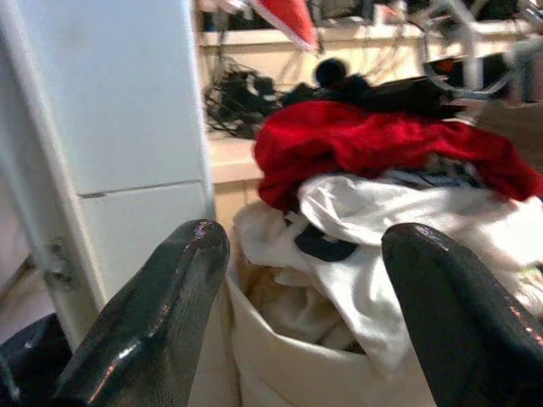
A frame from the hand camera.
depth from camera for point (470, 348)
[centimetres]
6.3 centimetres

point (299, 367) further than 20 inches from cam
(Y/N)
N

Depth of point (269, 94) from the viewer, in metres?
0.955 metres

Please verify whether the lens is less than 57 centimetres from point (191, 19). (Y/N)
Y

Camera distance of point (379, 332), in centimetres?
27.1 centimetres

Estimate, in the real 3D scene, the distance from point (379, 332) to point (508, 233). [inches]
5.8 inches

